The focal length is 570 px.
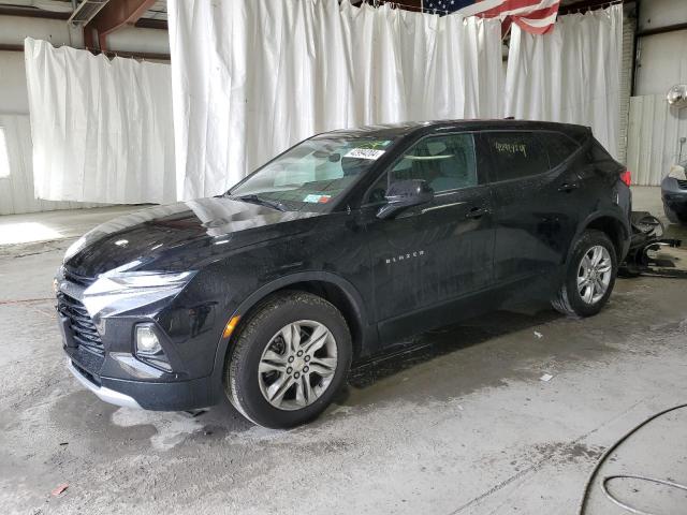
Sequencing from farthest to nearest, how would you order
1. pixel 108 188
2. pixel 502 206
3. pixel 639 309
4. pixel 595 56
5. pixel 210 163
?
1. pixel 108 188
2. pixel 595 56
3. pixel 210 163
4. pixel 639 309
5. pixel 502 206

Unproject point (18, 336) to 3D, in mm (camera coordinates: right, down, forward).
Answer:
(-2577, 626, 4562)

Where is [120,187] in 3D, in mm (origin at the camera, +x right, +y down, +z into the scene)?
(-4561, -1440, 11773)

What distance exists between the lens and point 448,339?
4199mm

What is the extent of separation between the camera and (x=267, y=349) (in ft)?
9.20

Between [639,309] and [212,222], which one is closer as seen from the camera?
[212,222]

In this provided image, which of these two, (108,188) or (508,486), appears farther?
(108,188)

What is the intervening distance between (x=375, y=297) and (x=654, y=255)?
4.91 meters

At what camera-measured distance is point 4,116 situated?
491 inches

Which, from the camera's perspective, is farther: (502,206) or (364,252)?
(502,206)

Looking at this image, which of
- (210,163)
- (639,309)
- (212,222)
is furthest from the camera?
(210,163)

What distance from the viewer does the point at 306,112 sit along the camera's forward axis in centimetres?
635

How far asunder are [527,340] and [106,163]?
9904 millimetres

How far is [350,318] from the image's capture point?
3178mm

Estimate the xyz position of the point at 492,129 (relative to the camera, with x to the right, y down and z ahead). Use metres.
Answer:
(1.01, -0.87, 3.91)

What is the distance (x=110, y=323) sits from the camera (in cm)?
260

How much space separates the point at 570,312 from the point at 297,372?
8.35ft

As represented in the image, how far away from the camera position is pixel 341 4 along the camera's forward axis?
21.7ft

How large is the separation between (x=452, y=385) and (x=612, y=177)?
7.56 feet

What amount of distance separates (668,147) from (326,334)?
14.7 meters

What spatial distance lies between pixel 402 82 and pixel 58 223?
7.74 meters

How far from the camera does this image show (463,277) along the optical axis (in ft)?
11.7

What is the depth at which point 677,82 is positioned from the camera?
572 inches
